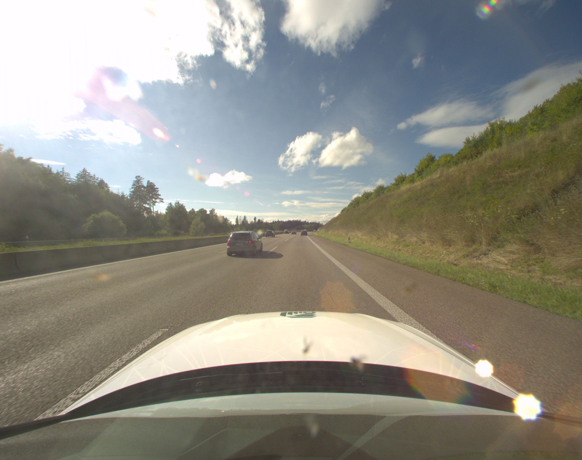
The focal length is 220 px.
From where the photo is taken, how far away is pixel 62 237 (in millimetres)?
37809

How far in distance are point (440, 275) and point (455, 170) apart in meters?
24.9

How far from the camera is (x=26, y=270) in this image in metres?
8.37

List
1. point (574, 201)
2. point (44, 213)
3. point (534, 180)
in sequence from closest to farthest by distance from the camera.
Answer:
point (574, 201)
point (534, 180)
point (44, 213)

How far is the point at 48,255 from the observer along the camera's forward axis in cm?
928

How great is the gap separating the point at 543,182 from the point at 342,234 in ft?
107

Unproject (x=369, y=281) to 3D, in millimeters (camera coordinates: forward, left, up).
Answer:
(6451, -2213, -1549)

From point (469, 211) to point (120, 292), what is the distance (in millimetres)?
15461

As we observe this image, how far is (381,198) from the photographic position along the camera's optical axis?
158 ft

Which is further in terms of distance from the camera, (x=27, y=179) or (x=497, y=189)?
(x=27, y=179)

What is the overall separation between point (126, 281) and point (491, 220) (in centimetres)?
1567

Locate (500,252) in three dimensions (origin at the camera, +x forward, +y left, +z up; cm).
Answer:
(881, -831, -96)

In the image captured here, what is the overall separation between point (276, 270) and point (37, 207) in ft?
193

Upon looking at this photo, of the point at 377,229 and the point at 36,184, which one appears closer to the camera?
the point at 377,229

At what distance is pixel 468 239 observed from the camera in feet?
35.7

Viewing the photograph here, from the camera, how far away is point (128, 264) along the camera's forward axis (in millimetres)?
10683

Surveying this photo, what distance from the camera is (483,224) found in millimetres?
10454

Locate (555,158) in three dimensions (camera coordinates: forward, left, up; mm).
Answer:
(12043, -14411, 3856)

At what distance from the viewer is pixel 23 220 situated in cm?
3356

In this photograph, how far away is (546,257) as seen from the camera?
7219 mm

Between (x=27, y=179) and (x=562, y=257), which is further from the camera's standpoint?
(x=27, y=179)

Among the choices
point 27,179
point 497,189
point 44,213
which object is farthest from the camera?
point 44,213

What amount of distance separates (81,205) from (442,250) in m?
70.6
